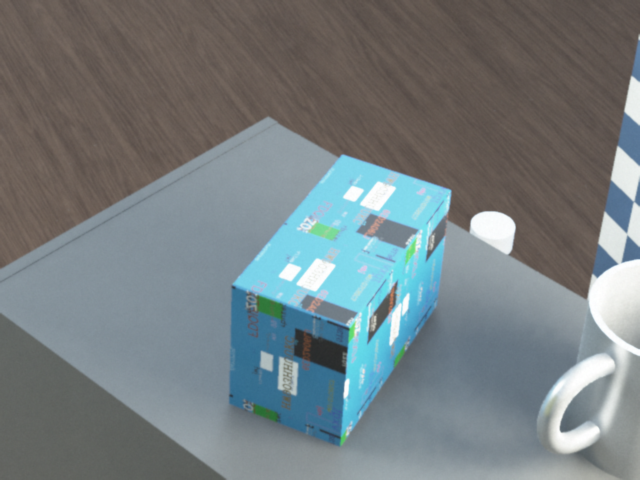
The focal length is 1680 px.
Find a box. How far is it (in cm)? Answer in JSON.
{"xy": [336, 298], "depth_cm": 75.9}
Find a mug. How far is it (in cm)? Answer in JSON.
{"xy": [603, 381], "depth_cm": 76.2}
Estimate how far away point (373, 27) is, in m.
2.934
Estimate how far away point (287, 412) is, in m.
0.795
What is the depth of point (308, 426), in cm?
79.4
